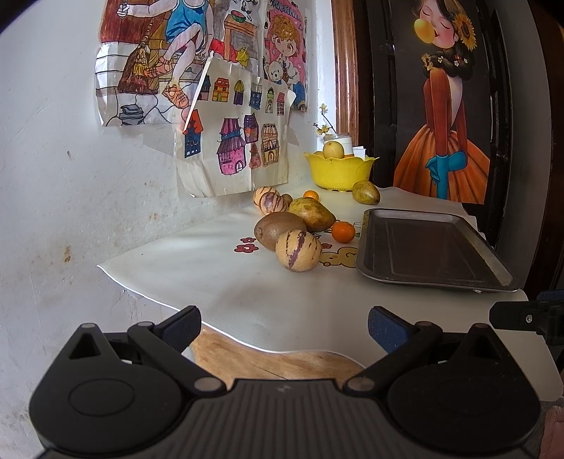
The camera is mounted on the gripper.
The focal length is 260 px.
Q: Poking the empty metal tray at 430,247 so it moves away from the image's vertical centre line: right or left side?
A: Left.
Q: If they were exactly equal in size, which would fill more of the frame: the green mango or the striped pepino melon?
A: The striped pepino melon.
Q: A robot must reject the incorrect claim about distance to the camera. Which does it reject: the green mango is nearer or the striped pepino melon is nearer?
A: The green mango is nearer.
